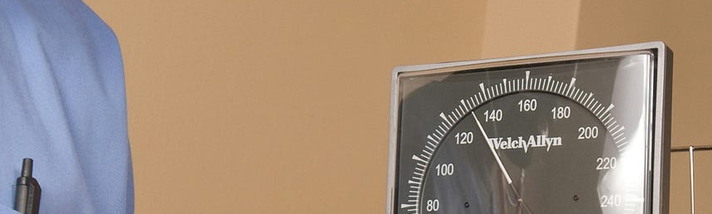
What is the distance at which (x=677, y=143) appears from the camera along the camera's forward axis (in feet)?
7.06

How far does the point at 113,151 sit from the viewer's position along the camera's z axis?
1016 mm

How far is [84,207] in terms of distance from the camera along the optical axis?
0.94 meters

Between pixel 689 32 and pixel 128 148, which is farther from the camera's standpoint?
pixel 689 32

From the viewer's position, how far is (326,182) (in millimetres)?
1675

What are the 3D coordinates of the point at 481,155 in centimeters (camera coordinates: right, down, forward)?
(11, 4, 100)

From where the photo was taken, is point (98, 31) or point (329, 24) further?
point (329, 24)

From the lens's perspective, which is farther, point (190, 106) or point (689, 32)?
point (689, 32)

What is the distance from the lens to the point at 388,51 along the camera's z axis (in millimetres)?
1820

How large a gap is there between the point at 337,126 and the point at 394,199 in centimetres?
69

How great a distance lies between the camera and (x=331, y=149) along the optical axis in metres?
1.69

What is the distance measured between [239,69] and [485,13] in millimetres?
654

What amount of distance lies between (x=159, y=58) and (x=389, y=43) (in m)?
0.51

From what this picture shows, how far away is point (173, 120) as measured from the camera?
1424 millimetres

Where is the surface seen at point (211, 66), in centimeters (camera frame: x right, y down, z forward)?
(-18, -5, 149)

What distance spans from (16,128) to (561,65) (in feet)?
1.45

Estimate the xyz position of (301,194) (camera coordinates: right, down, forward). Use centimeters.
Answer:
(-8, 12, 163)

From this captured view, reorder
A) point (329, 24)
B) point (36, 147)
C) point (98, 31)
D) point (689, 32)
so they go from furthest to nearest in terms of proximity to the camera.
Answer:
point (689, 32) → point (329, 24) → point (98, 31) → point (36, 147)

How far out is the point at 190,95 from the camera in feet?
4.77

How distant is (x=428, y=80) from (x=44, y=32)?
1.09 feet

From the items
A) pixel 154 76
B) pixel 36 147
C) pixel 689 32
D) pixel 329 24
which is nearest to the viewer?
pixel 36 147

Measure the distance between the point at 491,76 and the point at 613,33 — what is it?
106cm

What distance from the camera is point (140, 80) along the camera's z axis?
1388mm
